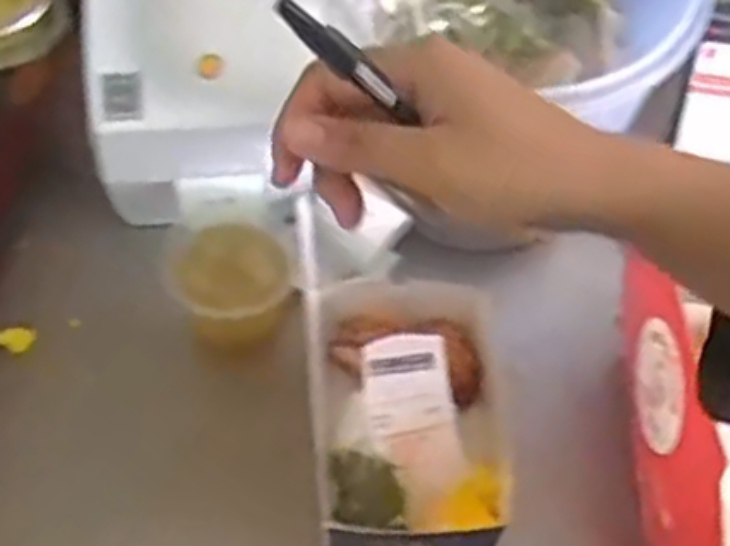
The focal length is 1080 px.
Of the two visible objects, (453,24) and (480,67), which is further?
(453,24)

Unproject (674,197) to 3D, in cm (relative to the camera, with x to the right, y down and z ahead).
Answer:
(11.2, -2.8, 39.9)

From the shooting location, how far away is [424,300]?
0.785 metres

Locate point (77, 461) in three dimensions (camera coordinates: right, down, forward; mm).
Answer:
(-215, 141, 805)

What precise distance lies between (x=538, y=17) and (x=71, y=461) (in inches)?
19.63

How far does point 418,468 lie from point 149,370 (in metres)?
0.250

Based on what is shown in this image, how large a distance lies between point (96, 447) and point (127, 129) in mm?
247

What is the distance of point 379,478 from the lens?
71.5cm

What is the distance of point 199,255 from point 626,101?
303 mm

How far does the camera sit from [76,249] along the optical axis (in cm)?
83.5

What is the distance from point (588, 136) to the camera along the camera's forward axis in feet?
1.332

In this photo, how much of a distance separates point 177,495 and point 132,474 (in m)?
0.037

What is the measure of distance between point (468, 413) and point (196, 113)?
0.285 m

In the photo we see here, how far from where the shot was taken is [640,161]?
403mm

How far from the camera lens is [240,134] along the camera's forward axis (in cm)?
74.1

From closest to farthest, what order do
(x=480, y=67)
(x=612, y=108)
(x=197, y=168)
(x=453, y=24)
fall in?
(x=480, y=67) < (x=612, y=108) < (x=197, y=168) < (x=453, y=24)

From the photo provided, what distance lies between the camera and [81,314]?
838 mm

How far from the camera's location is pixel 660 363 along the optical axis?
2.227 feet

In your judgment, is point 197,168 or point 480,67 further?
point 197,168

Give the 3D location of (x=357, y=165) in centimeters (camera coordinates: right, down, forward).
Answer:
(-0.3, -4.1, 40.7)

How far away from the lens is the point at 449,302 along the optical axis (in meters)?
0.789

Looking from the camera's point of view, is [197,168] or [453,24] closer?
[197,168]

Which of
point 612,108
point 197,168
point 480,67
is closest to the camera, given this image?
point 480,67
